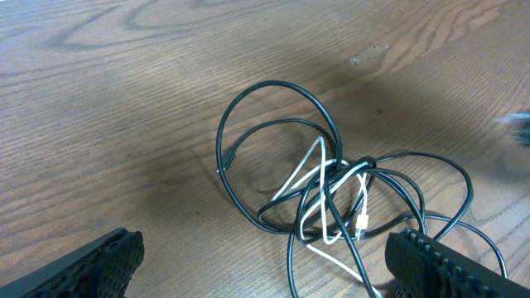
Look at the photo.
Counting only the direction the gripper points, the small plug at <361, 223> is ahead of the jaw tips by 160 mm.
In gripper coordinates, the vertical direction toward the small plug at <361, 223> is down.
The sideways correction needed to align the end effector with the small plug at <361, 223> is 105 mm right.
